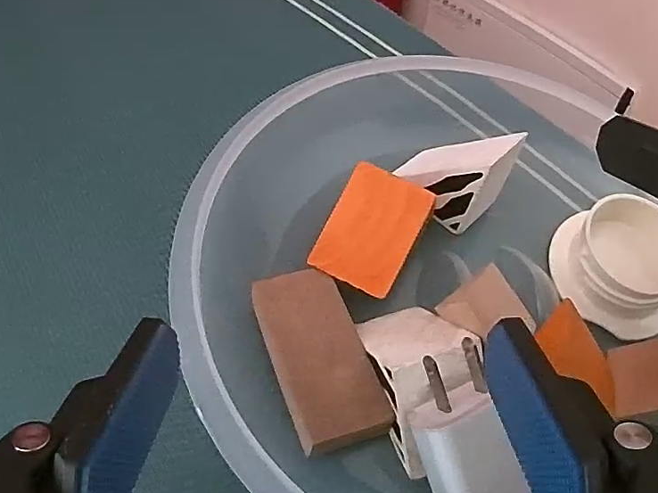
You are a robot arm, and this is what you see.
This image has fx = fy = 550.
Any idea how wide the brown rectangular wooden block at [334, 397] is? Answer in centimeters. 2.8 centimeters.
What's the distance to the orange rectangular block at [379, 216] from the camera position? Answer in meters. 0.186 meters.
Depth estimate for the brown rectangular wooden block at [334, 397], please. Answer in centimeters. 15.3 centimeters.
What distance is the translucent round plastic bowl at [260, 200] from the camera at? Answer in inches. 7.9 inches.
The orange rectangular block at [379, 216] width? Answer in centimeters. 3.0 centimeters.
